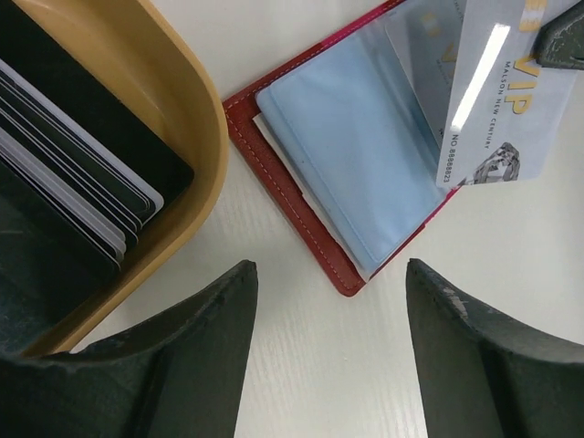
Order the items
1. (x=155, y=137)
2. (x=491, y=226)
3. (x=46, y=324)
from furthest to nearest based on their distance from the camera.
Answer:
(x=491, y=226)
(x=155, y=137)
(x=46, y=324)

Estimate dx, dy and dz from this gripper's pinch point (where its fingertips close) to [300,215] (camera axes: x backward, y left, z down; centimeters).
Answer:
(-2.8, 1.1, -2.0)

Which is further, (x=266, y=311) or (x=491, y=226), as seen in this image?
(x=491, y=226)

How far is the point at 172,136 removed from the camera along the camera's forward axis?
152 millimetres

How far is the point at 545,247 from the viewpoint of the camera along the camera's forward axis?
25.0 cm

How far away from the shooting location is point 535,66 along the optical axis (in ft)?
0.48

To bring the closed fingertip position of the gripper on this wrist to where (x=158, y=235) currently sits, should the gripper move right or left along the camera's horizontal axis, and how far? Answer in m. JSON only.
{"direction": "left", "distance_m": 0.057}

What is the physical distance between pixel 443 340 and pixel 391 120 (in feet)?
0.42

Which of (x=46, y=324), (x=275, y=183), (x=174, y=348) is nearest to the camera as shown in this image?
(x=174, y=348)

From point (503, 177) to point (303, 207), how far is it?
0.321ft

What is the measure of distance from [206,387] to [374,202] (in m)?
0.12

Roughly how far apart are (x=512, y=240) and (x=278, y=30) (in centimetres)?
18.6

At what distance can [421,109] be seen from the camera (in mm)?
195

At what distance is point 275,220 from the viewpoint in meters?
0.17

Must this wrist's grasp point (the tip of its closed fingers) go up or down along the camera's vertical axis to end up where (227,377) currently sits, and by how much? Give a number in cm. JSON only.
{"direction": "down", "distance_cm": 2.3}

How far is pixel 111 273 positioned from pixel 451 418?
3.73 inches

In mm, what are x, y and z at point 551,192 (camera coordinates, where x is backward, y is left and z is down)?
(-251, -178, -19)

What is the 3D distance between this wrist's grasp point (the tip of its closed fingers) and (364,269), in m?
0.04

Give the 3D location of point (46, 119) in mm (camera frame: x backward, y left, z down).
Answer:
(-115, 67, -27)

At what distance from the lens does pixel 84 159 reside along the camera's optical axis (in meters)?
0.12

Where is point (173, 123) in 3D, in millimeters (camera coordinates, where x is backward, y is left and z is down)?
(-151, 43, -35)

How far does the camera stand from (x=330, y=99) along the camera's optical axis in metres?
0.18

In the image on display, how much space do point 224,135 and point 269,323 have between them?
0.09m

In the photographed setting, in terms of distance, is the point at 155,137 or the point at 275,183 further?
the point at 275,183

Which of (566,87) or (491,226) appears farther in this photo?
(491,226)

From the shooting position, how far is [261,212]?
171 millimetres

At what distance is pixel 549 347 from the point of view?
0.07 meters
